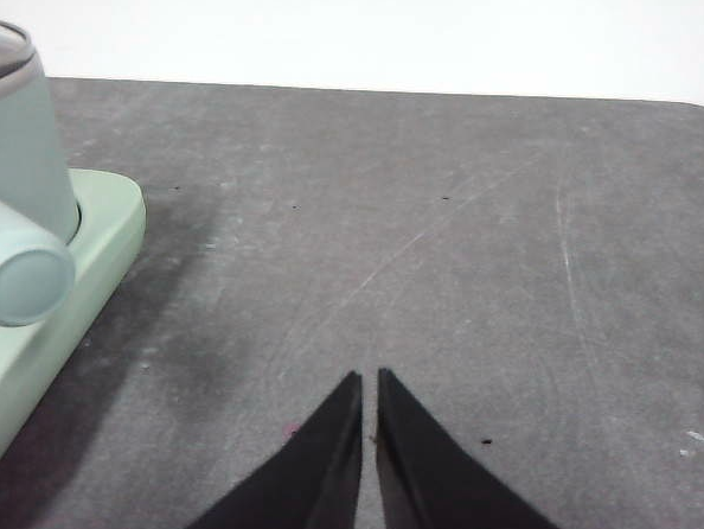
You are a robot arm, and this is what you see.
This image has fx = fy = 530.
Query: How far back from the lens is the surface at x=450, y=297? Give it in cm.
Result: approx. 33.3 centimetres
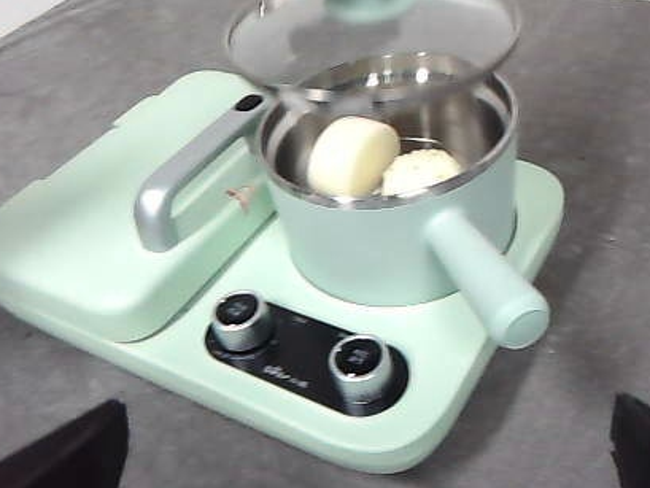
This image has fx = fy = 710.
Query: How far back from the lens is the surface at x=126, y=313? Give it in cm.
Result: approx. 43.5 centimetres
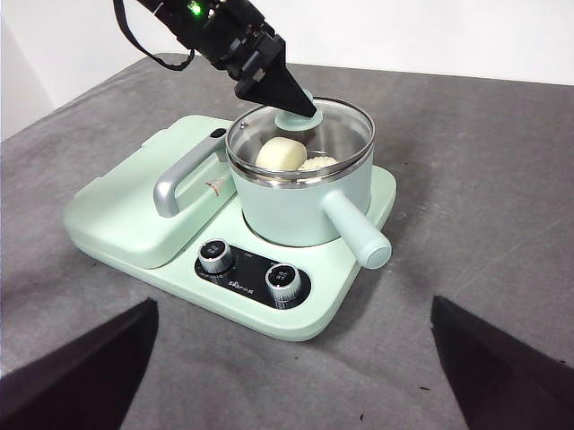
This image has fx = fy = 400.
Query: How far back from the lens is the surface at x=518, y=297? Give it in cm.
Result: approx. 41.1 centimetres
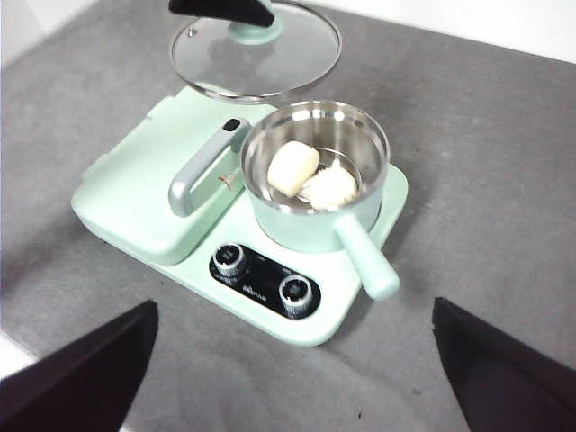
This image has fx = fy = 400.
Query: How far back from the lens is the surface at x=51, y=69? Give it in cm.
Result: approx. 77.7 centimetres
